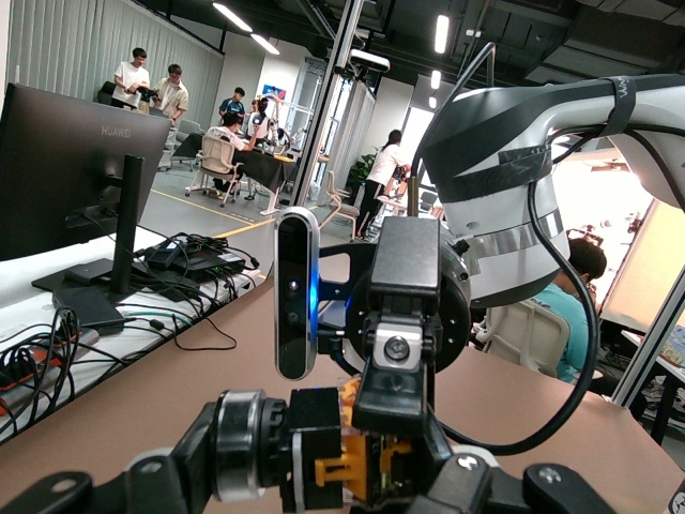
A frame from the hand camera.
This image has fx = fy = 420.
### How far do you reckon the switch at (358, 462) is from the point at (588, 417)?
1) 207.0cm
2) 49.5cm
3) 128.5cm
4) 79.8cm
3

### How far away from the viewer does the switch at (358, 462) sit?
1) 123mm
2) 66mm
1

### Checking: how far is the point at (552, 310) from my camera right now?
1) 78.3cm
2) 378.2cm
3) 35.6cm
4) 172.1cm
4

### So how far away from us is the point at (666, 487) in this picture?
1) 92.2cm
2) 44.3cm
1

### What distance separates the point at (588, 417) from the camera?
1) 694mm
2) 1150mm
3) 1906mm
2

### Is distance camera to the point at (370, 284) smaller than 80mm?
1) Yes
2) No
2

